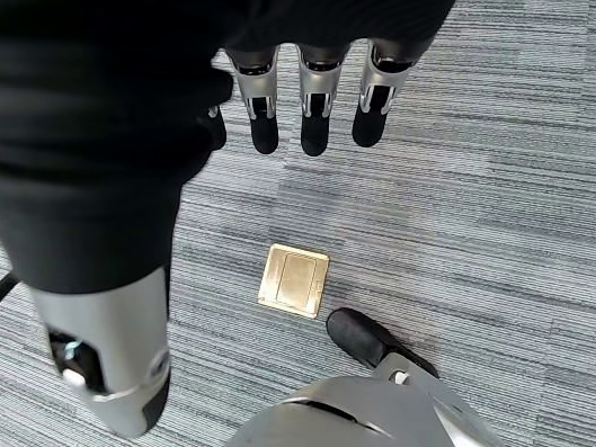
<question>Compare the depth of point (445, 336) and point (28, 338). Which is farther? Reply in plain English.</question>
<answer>Point (28, 338) is the farther one.</answer>
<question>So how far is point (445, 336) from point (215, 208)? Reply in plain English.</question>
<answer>About 43.5 centimetres.</answer>
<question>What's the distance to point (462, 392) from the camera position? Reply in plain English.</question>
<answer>Somewhere near 53.7 centimetres.</answer>
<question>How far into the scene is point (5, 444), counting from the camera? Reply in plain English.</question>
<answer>Around 65.0 centimetres.</answer>
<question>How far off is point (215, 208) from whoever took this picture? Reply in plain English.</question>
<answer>Depth: 64.4 centimetres.</answer>
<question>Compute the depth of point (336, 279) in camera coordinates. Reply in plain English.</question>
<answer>Looks like 59.2 centimetres.</answer>
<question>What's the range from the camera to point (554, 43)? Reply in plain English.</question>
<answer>Point (554, 43) sits about 59.4 centimetres away.</answer>
